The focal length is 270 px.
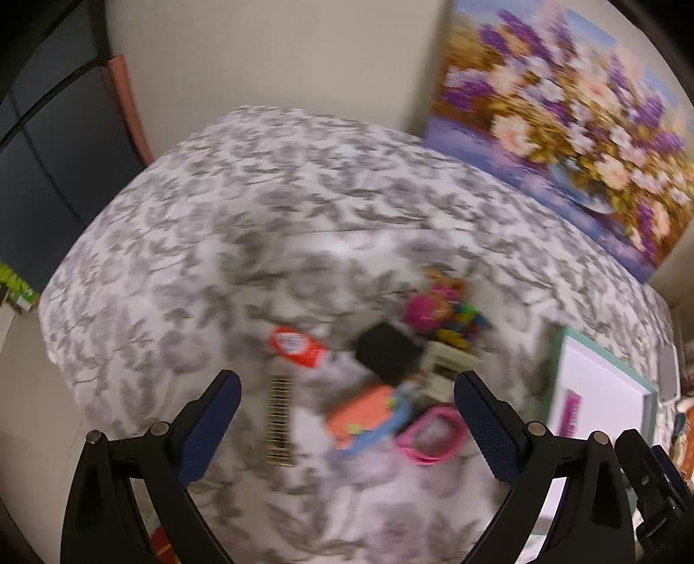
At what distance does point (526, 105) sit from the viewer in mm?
268

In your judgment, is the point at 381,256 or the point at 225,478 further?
the point at 381,256

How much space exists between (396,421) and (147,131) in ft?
4.930

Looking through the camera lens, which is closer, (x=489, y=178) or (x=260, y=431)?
(x=260, y=431)

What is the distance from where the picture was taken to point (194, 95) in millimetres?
589

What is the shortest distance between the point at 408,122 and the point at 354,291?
418 millimetres

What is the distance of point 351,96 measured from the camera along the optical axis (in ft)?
1.491

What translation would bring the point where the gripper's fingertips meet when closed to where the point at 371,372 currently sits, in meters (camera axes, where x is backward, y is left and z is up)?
(-0.105, -0.024, -0.033)

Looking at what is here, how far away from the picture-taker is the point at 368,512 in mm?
173

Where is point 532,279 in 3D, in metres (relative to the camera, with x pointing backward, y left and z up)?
(-0.290, -0.247, 0.025)

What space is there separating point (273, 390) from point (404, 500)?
0.153 meters

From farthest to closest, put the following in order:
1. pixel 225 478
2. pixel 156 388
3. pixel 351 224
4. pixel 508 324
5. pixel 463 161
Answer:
pixel 463 161 > pixel 351 224 > pixel 508 324 > pixel 156 388 > pixel 225 478

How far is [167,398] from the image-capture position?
21.1 cm

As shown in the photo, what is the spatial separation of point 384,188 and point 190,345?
32.0 centimetres

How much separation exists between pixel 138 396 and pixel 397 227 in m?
0.365

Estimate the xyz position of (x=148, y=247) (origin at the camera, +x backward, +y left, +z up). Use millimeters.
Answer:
(-301, 283, 74)

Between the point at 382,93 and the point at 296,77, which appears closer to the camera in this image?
the point at 382,93

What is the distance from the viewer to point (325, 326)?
256 millimetres

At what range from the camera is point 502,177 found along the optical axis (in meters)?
0.385

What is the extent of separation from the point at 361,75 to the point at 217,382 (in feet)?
1.925

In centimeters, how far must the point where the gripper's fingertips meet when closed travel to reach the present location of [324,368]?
11.2

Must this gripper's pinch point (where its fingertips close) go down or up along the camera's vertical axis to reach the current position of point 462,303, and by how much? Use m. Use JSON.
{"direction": "up", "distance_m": 0.030}

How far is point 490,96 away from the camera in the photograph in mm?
293

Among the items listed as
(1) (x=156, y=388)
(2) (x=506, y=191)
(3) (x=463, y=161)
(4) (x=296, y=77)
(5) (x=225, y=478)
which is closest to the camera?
(5) (x=225, y=478)

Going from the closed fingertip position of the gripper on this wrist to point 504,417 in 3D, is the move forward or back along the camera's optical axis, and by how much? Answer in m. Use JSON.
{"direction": "back", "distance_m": 0.058}

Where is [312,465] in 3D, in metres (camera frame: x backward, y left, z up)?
(-0.194, 0.028, -0.143)

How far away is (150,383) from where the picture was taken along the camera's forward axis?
0.216m
